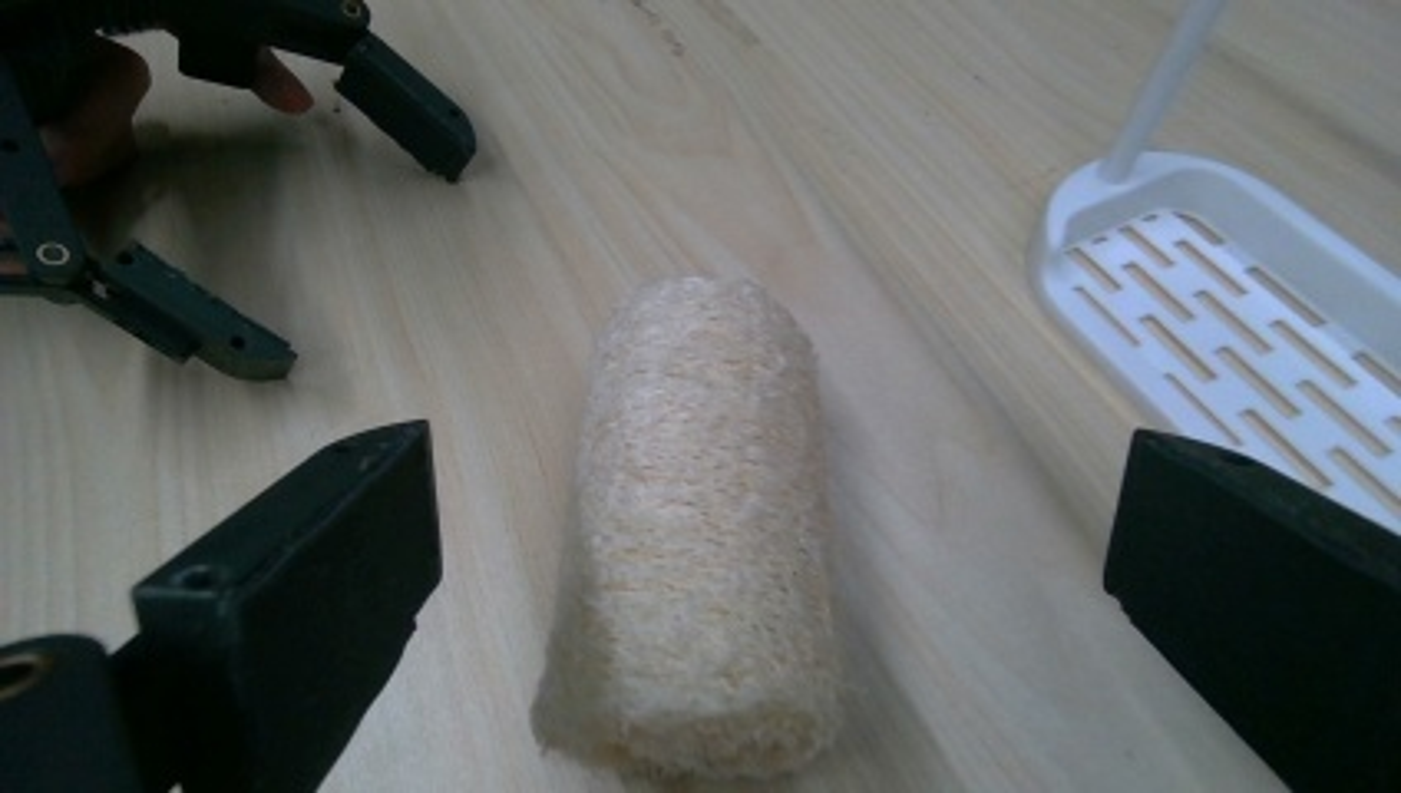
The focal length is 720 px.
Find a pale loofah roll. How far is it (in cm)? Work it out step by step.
Pixel: (702, 530)
Edges: (576, 511), (827, 554)
Size in the image = sqrt((827 - 576)^2 + (554 - 511)^2) = 255 px
Real size: about 4.2 cm
Distance = focal length * real size / size in the image = 720 * 4.2 / 255 = 11.9 cm
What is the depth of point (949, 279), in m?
0.196
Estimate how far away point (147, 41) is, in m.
0.280
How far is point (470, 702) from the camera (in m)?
0.143
